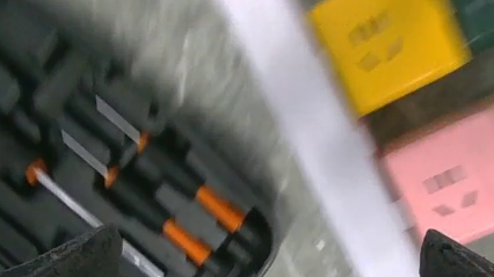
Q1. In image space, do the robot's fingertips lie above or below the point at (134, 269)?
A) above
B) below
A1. A

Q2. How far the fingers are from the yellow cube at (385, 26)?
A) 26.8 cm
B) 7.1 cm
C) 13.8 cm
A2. C

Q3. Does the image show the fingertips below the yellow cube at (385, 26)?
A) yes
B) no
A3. A

